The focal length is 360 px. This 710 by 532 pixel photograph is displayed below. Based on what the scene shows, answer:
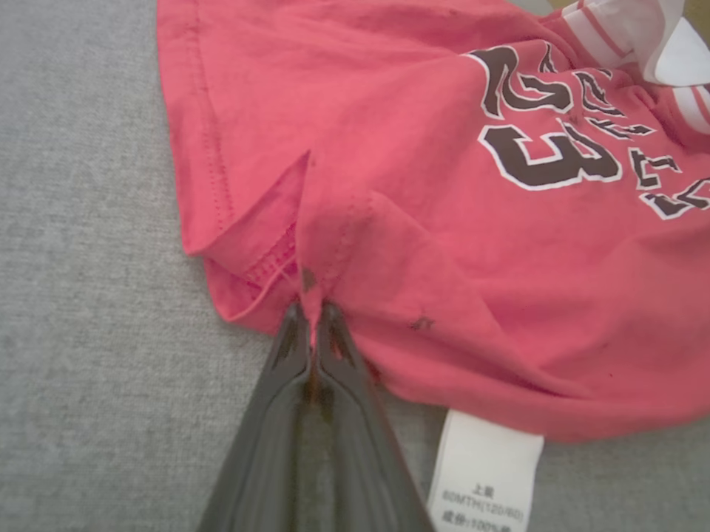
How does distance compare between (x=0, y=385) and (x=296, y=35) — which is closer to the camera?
(x=0, y=385)

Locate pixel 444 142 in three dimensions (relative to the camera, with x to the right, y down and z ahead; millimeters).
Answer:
(35, -49, 152)

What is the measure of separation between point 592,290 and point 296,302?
0.105 meters

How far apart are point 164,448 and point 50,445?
25 mm

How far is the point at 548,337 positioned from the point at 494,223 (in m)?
0.047

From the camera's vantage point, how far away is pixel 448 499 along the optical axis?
0.088m

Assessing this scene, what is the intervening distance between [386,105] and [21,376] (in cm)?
15.1

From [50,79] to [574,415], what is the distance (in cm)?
20.6

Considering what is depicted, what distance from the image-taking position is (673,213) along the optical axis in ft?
0.618

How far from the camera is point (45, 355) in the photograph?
7.7 cm

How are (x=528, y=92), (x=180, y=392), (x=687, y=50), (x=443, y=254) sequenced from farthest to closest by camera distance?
(x=687, y=50)
(x=528, y=92)
(x=443, y=254)
(x=180, y=392)

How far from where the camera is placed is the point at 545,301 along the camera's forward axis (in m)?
0.128

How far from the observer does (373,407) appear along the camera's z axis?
0.069 metres

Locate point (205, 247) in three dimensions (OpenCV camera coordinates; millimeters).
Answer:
(-41, -5, 95)

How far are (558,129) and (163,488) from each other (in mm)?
222

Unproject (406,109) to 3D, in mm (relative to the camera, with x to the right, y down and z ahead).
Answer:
(20, -63, 152)

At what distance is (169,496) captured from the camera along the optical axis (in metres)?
0.074

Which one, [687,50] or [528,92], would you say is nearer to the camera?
[528,92]

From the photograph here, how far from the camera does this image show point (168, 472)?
0.249ft

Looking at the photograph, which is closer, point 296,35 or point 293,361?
point 293,361

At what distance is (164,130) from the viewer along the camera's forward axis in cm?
12.2

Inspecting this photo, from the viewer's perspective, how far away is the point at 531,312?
0.127 meters

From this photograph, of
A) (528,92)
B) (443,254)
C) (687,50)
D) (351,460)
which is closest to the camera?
(351,460)
